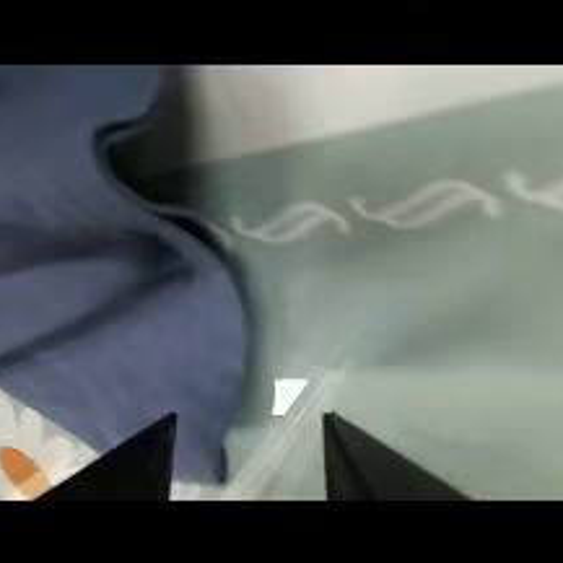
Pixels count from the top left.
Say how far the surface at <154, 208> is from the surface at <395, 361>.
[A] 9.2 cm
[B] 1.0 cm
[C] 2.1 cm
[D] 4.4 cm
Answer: A
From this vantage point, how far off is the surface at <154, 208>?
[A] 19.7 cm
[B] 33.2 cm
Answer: A
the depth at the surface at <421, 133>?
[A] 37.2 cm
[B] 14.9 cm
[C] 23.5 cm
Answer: B
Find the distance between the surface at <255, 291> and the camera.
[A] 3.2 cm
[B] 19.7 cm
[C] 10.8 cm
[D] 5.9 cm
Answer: B
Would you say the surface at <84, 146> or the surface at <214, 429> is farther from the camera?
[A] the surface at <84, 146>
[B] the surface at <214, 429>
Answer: B
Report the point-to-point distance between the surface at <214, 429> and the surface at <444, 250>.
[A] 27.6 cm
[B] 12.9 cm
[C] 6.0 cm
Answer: B
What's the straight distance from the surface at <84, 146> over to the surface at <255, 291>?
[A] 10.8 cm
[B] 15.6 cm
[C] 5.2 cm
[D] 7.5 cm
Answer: D
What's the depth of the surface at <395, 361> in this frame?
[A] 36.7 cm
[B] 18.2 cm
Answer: B
